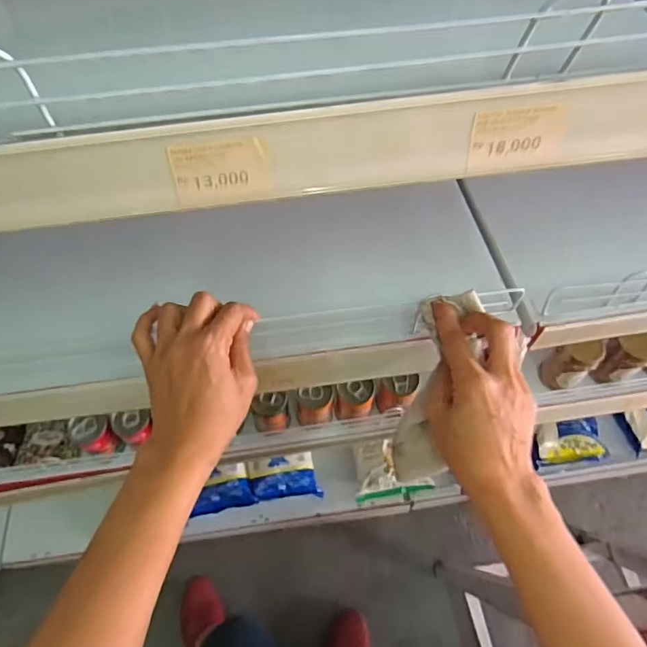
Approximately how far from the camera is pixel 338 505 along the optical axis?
3.962ft

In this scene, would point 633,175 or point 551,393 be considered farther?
point 551,393

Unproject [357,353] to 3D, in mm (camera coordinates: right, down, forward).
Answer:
(30, 23, 492)

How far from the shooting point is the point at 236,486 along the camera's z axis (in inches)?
46.81

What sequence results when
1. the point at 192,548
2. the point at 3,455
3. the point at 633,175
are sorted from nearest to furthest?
1. the point at 633,175
2. the point at 3,455
3. the point at 192,548

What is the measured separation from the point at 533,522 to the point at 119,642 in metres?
0.276

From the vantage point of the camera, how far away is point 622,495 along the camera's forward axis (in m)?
1.376

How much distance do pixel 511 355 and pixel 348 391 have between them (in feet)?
1.142

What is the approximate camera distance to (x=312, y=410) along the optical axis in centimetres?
71.4

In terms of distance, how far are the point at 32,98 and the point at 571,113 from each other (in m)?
0.246

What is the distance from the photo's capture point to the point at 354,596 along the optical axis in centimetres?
132.4

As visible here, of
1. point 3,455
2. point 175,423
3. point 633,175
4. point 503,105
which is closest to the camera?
point 503,105

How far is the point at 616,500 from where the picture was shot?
1372 millimetres

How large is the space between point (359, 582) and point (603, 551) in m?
0.550

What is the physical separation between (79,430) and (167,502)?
40.9 centimetres

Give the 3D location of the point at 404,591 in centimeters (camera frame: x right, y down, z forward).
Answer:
(18.5, 62.0, 132.2)

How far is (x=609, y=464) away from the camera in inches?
50.29

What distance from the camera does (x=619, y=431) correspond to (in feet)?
4.232

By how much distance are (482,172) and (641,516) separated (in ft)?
4.669

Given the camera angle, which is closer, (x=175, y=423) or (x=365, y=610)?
(x=175, y=423)

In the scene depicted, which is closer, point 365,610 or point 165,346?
point 165,346

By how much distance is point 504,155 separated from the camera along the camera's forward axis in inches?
9.64

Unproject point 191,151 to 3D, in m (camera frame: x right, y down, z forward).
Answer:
(-0.062, -0.082, 0.219)
